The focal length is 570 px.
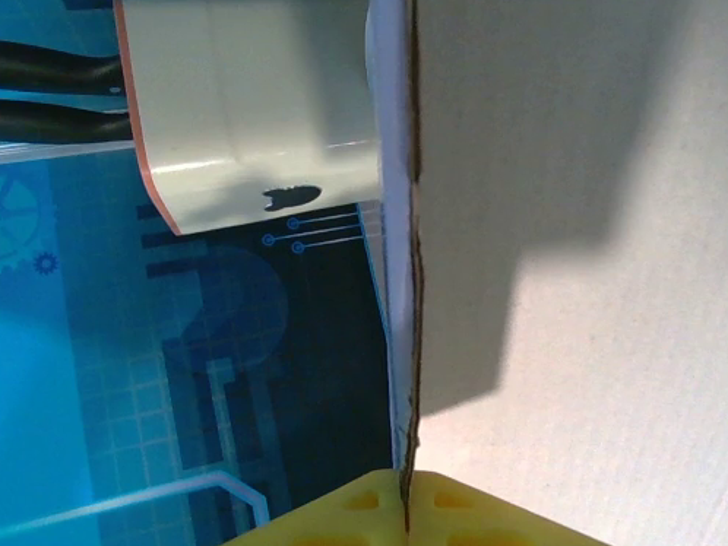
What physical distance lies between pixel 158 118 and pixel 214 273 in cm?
49.9

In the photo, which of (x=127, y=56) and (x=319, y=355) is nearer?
(x=127, y=56)

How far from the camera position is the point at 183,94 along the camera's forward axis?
33.7 centimetres

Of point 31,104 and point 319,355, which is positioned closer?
point 31,104

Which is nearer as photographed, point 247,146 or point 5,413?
point 247,146

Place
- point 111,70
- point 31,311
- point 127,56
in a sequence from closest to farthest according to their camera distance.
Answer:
1. point 127,56
2. point 111,70
3. point 31,311

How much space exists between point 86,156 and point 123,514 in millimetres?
485

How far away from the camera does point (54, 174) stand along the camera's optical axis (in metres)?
0.816

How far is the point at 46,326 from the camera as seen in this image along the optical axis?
76.9 cm

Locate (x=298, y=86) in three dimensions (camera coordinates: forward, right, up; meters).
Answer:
(0.351, -0.039, 0.112)

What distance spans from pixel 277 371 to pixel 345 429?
0.125m

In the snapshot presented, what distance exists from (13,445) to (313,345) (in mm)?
392

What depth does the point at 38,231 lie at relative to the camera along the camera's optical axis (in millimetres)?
796

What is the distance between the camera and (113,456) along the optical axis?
2.438 feet

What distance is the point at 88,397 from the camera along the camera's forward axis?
2.480 feet

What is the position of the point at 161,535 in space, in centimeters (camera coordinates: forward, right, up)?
(72.9, -25.6, -33.3)

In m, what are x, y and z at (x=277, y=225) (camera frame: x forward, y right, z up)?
(0.843, -0.125, 0.068)

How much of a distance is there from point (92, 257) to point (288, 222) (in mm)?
267

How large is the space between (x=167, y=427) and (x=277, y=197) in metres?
0.489

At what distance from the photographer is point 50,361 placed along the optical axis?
76.0cm

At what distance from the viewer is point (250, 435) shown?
30.36 inches

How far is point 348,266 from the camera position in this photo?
0.845 metres

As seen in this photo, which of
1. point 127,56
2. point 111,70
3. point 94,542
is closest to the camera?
point 127,56
